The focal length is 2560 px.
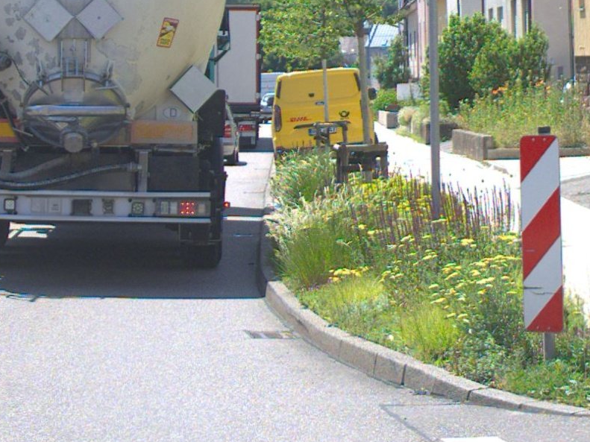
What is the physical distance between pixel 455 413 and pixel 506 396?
28cm

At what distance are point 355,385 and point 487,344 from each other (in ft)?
2.46

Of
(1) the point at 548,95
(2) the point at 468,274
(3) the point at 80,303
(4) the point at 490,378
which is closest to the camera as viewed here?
(4) the point at 490,378

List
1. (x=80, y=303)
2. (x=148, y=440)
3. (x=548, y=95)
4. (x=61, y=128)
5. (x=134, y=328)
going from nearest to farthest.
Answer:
(x=148, y=440)
(x=134, y=328)
(x=80, y=303)
(x=61, y=128)
(x=548, y=95)

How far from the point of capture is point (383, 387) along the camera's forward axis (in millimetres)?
13673

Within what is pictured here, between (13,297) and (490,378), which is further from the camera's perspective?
(13,297)

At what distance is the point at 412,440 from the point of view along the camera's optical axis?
37.7 feet

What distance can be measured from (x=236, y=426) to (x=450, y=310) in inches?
95.8

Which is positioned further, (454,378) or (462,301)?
(462,301)

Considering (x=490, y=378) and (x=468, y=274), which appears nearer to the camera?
(x=490, y=378)

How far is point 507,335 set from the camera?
13.3m

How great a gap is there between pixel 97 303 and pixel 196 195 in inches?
66.1

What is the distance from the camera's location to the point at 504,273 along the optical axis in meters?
13.5

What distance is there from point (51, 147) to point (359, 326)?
583cm

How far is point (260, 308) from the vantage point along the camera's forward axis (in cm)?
1920

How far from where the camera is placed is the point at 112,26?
20624mm

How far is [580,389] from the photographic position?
1269 centimetres

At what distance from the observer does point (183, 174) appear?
2082 centimetres

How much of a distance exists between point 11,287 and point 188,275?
2308mm

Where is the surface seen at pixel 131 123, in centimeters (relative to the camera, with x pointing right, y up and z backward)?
(-133, 80, -2086)

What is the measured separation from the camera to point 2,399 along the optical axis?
43.0 feet

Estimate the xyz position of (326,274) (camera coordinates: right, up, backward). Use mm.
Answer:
(224, -383, -18367)

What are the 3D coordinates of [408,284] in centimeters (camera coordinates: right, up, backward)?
(72, -40, -1621)
